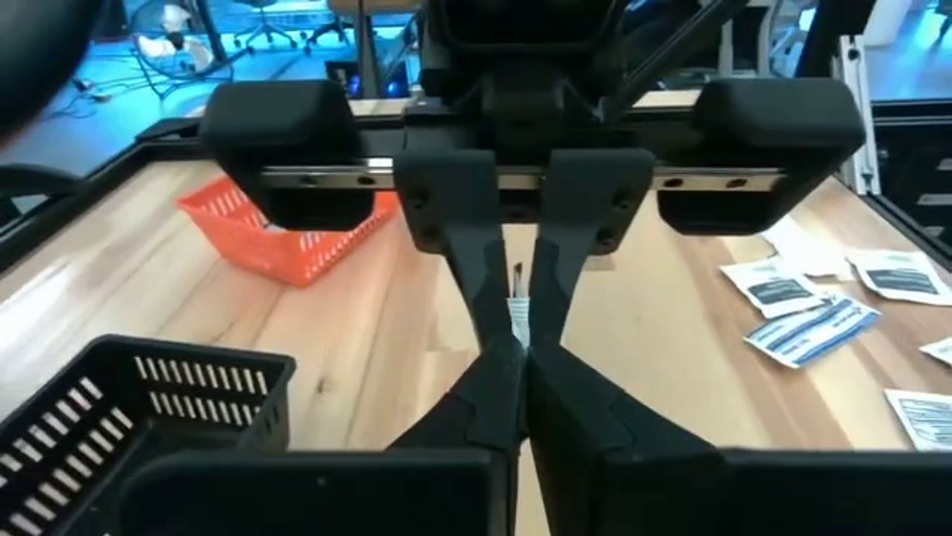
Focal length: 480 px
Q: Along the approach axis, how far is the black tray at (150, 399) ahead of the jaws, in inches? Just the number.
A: 4.9
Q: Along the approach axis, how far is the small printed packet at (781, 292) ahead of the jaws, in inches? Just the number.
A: 8.4
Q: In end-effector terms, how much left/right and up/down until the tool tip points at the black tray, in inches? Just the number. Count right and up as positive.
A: (-7.5, -3.9)
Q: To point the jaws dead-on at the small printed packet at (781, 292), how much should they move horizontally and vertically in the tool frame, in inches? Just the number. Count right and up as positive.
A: (7.9, -2.8)
